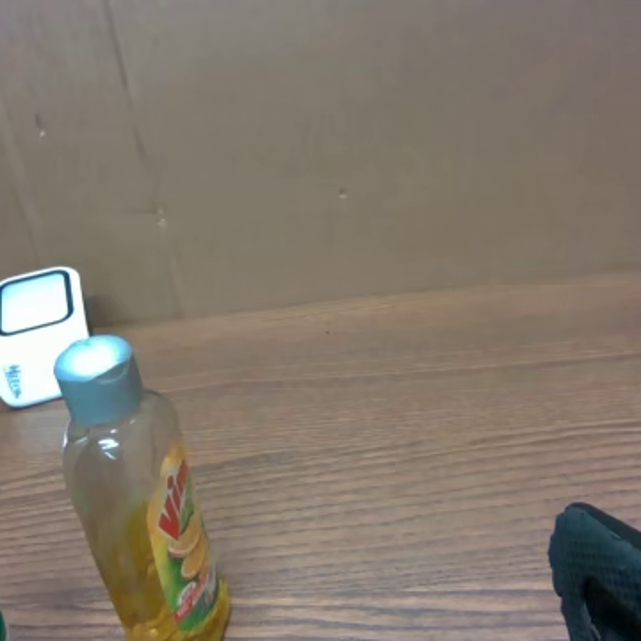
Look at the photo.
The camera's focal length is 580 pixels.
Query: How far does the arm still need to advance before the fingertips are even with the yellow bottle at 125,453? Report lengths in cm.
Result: 11.3
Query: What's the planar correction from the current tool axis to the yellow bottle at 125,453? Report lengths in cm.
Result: left: 6.0 and down: 7.2
